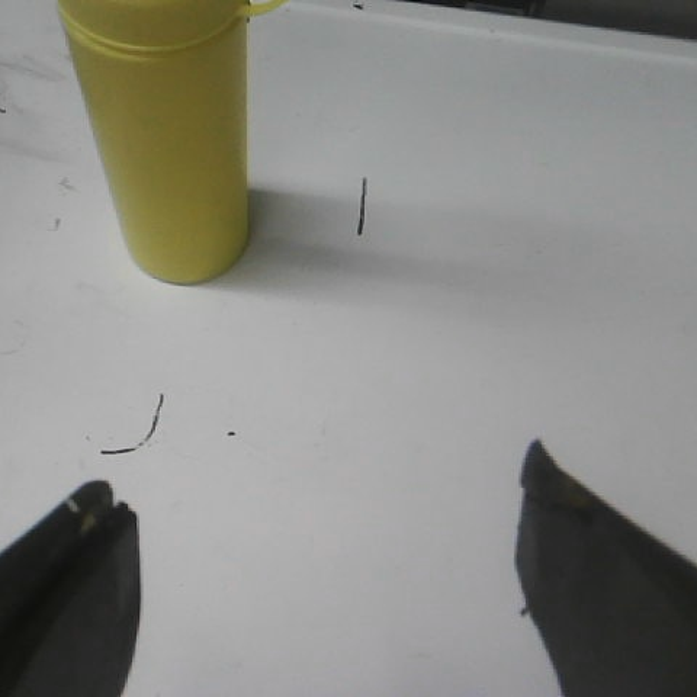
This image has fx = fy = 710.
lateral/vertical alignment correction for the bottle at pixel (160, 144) 0.059 metres to the left and 0.043 metres up, roughly.
